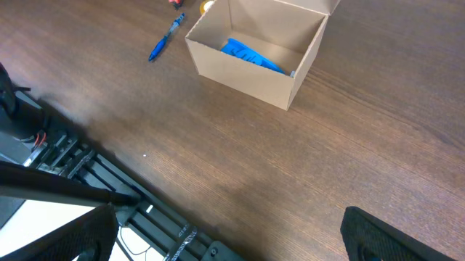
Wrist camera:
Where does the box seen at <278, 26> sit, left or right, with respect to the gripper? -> Right.
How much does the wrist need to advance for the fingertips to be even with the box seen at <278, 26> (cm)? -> About 41.5 centimeters.
